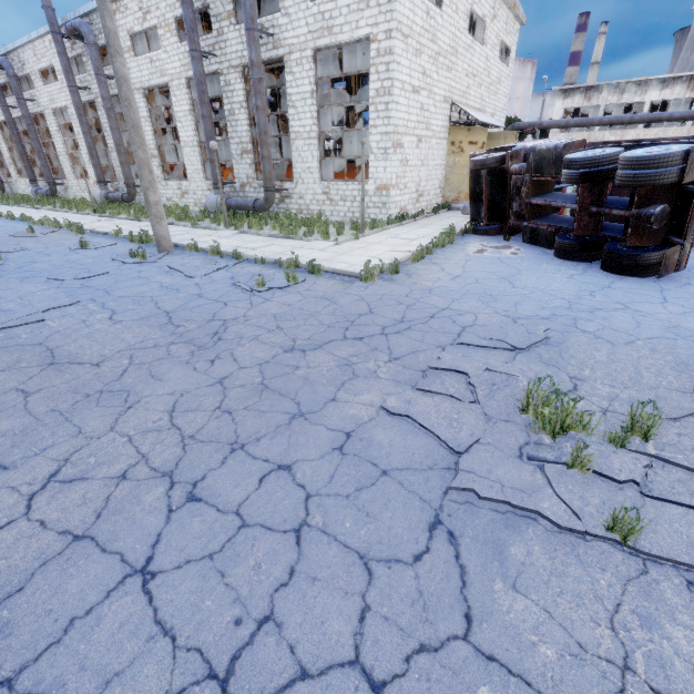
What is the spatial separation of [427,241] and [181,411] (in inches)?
434

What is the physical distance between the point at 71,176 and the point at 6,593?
39.9 metres

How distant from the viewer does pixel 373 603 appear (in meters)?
2.30

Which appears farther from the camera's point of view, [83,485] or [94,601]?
[83,485]

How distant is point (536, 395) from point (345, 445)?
7.91 feet

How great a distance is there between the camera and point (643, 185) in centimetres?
758

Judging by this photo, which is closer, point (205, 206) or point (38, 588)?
point (38, 588)

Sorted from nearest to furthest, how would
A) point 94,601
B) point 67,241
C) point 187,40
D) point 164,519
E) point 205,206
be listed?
point 94,601, point 164,519, point 67,241, point 187,40, point 205,206

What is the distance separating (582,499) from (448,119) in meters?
21.1

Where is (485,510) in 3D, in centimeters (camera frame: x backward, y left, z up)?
(-289, -113, -134)

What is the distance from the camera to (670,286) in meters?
7.83

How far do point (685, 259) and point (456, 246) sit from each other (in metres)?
5.80

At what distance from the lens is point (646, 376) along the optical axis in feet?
14.9

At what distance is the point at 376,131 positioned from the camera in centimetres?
1501

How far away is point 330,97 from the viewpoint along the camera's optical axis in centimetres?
3312

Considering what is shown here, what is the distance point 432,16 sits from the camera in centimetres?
1512

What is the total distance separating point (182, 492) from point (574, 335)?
5.85 meters

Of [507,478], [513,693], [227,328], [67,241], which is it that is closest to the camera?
[513,693]

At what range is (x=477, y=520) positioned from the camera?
2817 mm

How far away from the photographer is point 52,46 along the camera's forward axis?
83.4ft

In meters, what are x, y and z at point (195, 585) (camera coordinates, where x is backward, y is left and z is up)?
(-2.42, 1.03, -1.63)

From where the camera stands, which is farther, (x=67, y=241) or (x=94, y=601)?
(x=67, y=241)

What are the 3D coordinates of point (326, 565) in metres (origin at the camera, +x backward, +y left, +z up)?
(-2.52, 0.15, -1.56)
